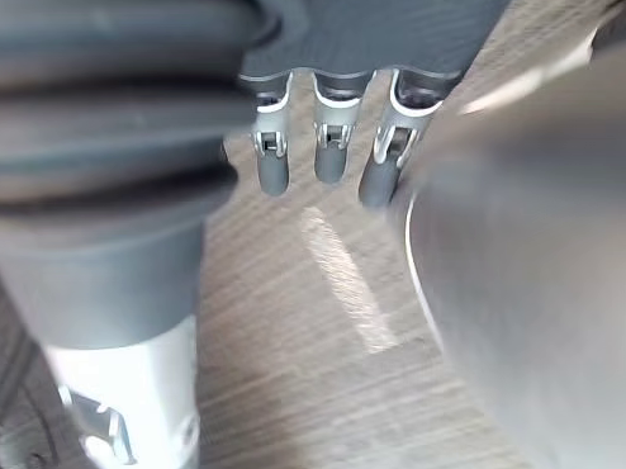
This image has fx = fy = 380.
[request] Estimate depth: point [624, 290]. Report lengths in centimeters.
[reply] 7.8 centimeters
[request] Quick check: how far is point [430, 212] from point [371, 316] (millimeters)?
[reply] 574 millimeters
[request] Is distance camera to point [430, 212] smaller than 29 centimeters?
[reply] yes
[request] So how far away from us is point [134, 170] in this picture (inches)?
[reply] 2.1 inches
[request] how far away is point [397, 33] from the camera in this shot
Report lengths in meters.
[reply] 0.085 meters
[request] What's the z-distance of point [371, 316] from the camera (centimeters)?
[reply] 70.7 centimeters
